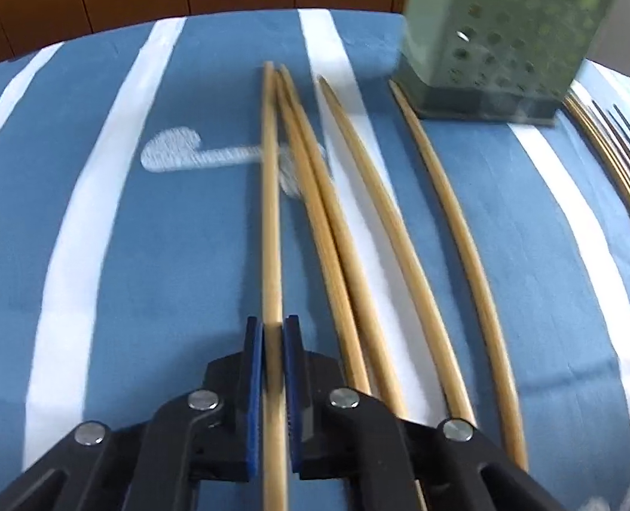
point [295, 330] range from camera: 0.111 meters
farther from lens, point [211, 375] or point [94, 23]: point [94, 23]
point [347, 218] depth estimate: 0.158 meters
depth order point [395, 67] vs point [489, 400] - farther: point [395, 67]
